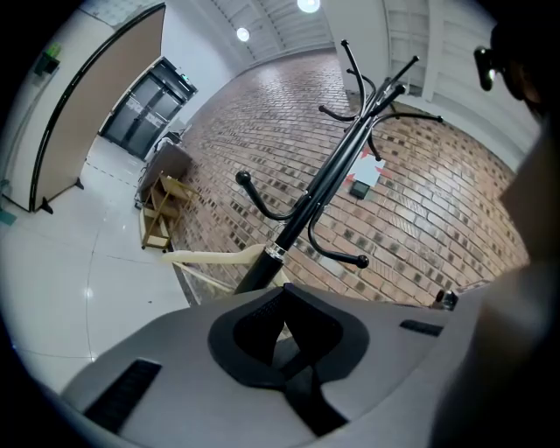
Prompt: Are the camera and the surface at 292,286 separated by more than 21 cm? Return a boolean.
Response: False

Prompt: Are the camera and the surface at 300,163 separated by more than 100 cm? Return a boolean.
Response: False

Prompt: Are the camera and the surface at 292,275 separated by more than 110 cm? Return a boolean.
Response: False

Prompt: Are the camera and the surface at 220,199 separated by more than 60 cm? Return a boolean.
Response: True

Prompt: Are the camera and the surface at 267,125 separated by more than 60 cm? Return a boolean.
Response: True

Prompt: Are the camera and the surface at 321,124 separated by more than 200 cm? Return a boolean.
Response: False

